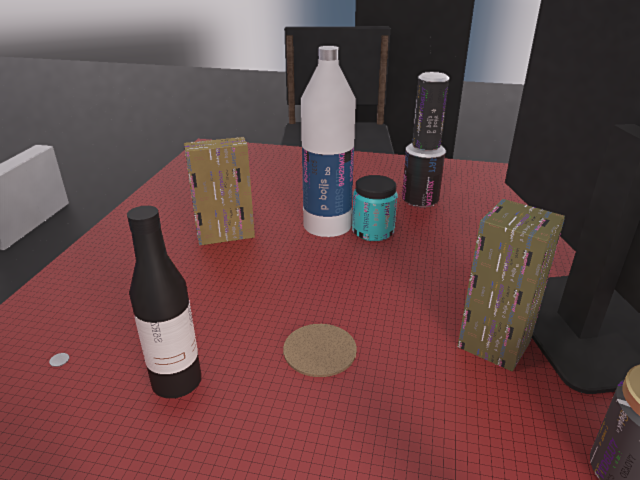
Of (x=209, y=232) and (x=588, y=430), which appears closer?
(x=588, y=430)

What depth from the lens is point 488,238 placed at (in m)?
0.586

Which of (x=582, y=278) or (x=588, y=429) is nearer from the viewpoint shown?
(x=588, y=429)

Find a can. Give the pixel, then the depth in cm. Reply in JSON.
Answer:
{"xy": [422, 176], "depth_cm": 97.9}

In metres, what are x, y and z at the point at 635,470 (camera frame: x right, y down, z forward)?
(0.287, 0.209, 0.474)

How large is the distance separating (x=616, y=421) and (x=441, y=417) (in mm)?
175

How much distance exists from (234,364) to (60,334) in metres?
0.250

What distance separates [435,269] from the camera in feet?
2.739

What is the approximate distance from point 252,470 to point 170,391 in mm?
141

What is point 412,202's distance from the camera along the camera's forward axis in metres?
1.013

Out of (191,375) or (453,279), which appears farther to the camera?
(453,279)

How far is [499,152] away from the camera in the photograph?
3185mm

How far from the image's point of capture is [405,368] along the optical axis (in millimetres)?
650

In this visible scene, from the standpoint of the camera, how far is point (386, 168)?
1.177 meters

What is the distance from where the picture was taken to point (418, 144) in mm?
967

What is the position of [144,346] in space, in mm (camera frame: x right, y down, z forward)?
(-194, 118, 576)

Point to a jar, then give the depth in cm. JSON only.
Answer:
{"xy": [374, 207], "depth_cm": 86.8}

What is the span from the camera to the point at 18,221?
2.301 metres

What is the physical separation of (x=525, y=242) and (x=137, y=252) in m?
0.406
